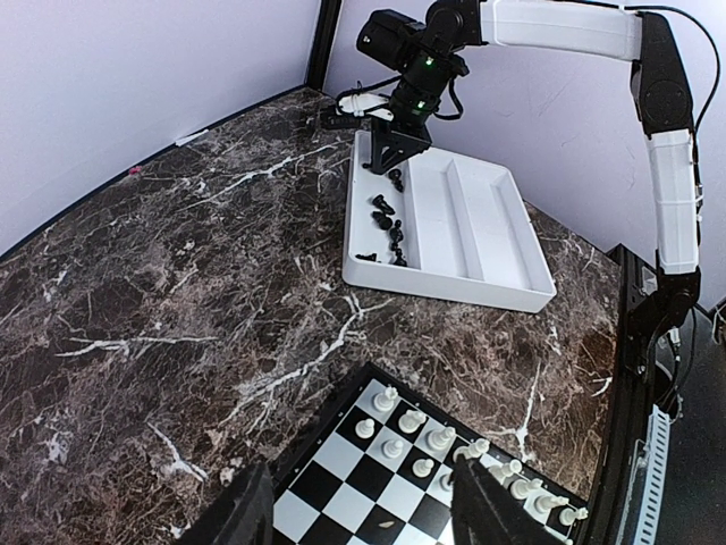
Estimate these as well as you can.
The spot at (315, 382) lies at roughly 35 cm from the camera.
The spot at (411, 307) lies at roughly 43 cm from the camera.
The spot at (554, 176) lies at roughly 65 cm from the camera.
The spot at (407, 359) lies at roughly 39 cm from the camera.
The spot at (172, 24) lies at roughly 42 cm from the camera.
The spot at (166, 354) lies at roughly 33 cm from the camera.
